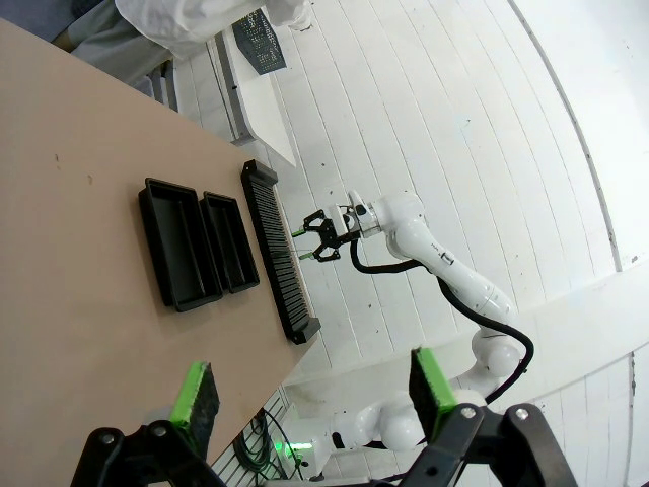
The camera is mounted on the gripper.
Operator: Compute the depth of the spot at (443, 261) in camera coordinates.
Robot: 0.844 m
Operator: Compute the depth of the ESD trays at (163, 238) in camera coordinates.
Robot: 0.511 m
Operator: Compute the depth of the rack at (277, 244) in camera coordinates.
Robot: 0.969 m
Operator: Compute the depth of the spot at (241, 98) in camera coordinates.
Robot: 1.187 m
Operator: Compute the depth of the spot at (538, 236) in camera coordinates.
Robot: 1.861 m
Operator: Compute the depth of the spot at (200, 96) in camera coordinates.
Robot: 2.347 m
